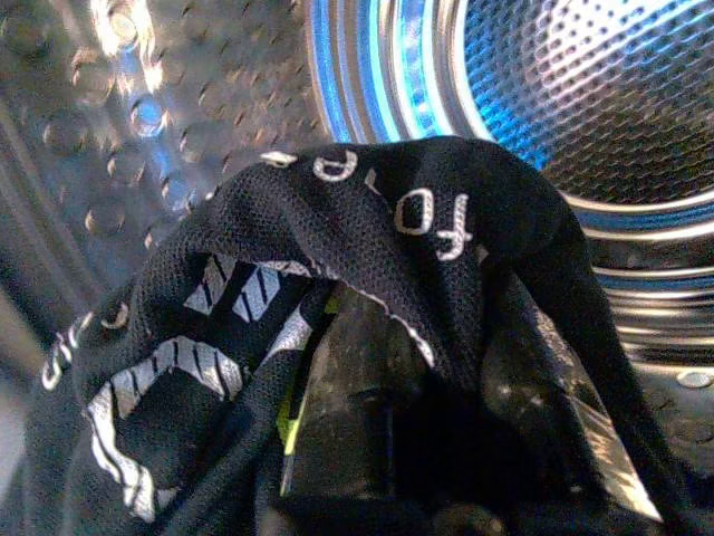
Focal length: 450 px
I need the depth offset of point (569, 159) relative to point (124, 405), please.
Approximately 38.8 centimeters
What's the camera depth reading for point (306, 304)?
Approximately 7.6 centimeters
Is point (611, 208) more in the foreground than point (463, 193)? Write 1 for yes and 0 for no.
0
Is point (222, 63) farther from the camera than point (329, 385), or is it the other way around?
Point (222, 63)
